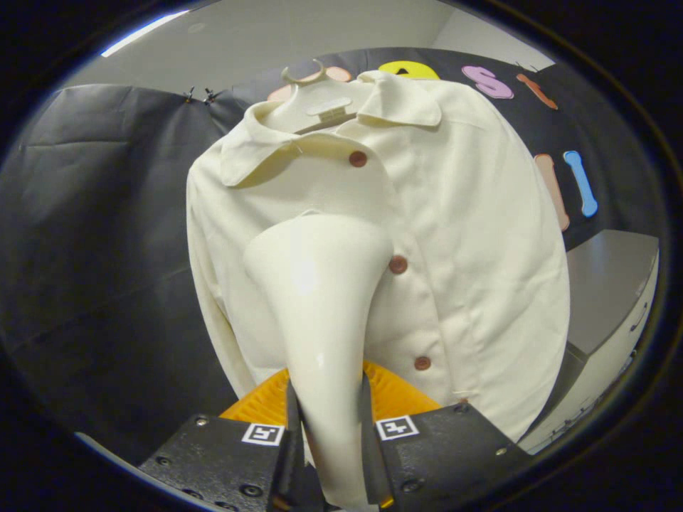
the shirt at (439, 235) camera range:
0.165 metres.
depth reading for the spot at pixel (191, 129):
0.504 metres.
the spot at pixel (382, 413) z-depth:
0.073 metres.
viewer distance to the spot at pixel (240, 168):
0.174 metres.
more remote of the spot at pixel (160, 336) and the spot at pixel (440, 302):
The spot at pixel (160, 336).
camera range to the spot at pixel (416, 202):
0.166 metres.
